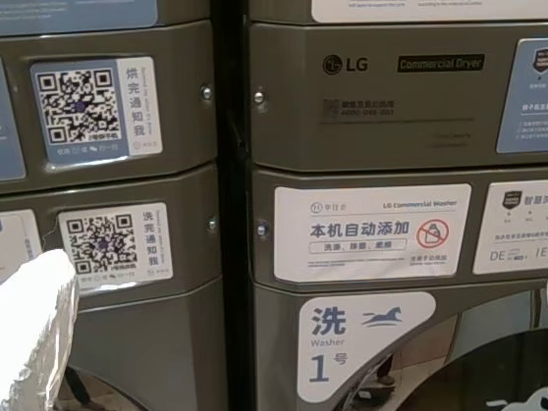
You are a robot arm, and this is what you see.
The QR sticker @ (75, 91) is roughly 0.064 meters across.
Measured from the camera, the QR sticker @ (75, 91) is 0.533 meters away.
